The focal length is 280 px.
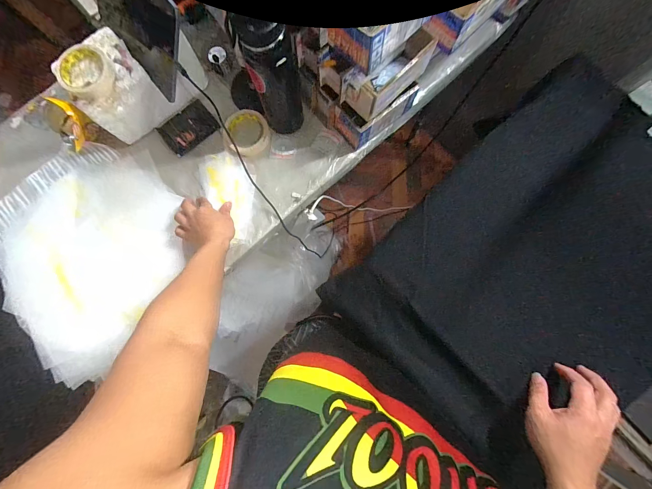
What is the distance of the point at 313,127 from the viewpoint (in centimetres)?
61.9

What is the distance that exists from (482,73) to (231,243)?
2.679 feet

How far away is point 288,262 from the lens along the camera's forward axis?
33.79 inches

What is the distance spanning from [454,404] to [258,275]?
63.1 cm

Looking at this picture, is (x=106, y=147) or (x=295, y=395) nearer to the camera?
(x=295, y=395)

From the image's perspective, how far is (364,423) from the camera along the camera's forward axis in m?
0.205

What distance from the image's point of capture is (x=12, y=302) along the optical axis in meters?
0.578

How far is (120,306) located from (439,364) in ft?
2.011

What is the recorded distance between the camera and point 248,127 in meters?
0.617

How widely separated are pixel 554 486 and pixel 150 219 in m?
0.760

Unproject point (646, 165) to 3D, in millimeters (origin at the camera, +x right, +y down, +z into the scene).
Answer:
(553, -137, 490)

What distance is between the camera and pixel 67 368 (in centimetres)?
55.6

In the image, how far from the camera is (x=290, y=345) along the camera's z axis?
43.0cm

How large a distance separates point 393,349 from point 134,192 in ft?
2.001

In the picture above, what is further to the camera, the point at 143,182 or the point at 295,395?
the point at 143,182

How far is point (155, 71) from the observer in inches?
22.26

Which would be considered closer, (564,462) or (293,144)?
(564,462)

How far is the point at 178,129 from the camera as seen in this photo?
63.3cm

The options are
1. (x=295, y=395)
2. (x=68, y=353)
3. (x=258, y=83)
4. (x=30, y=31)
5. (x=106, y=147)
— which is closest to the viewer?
(x=295, y=395)

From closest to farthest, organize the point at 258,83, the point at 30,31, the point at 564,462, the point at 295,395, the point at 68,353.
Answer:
the point at 295,395
the point at 564,462
the point at 258,83
the point at 68,353
the point at 30,31

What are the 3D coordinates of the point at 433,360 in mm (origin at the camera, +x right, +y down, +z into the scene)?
(163, 176, 431)

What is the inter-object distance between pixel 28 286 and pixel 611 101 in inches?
44.57

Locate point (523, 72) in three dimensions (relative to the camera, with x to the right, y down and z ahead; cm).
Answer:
(50.4, -43.7, 72.5)
